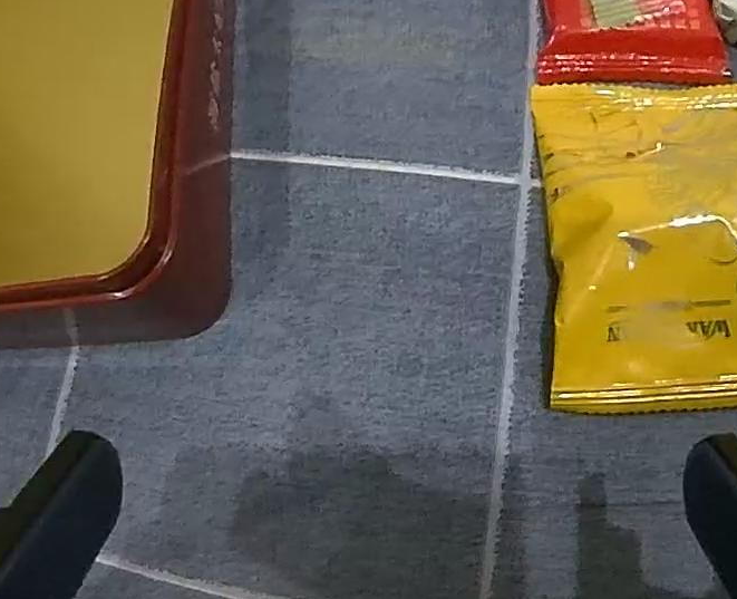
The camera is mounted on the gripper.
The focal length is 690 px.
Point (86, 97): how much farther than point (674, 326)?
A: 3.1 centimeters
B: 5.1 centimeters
B: 5.1 centimeters
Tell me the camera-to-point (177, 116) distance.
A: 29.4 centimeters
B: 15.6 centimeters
B: 15.6 centimeters
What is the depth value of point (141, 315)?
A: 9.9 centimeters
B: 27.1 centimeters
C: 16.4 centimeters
C: 16.4 centimeters
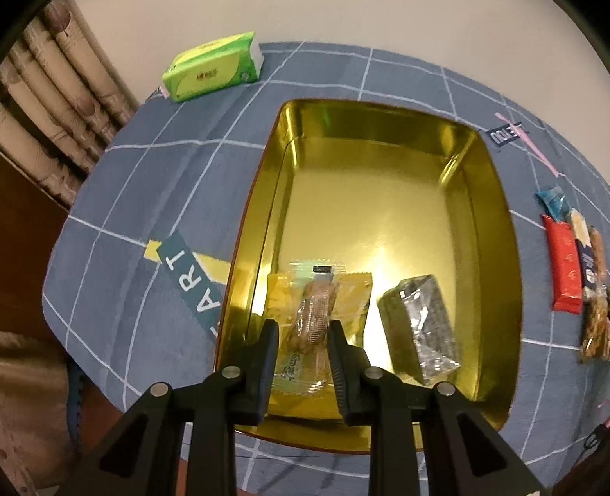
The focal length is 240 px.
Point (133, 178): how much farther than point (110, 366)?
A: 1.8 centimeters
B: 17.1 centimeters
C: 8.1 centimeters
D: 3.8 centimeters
C: 8.1 centimeters
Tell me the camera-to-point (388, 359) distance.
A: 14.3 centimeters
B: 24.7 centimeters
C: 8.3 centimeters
A: 14.3 centimeters
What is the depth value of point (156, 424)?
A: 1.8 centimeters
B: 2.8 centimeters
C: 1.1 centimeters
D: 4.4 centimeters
D: 4.4 centimeters
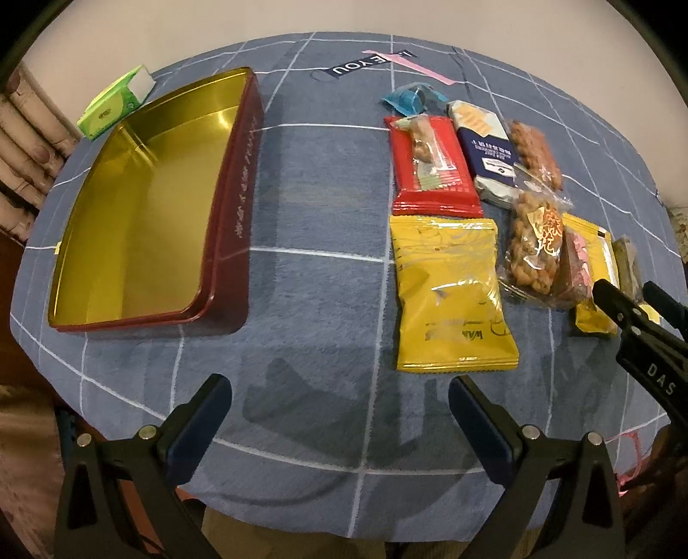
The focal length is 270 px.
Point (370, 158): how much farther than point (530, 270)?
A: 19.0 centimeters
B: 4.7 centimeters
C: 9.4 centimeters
B: 4.7 centimeters
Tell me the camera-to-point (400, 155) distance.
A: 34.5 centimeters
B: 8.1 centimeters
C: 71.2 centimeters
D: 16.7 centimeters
D: 16.7 centimeters
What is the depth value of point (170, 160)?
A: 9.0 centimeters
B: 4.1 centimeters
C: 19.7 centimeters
C: 19.7 centimeters
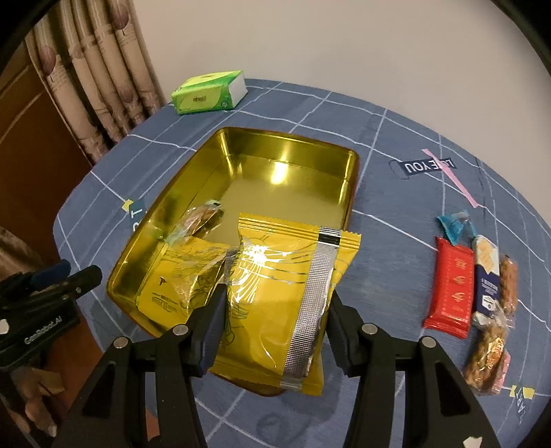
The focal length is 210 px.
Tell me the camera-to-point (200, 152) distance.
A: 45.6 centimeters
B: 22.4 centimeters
B: 22.4 centimeters
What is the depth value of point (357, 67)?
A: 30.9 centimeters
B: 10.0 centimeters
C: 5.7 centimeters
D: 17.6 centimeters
A: 30.9 centimeters
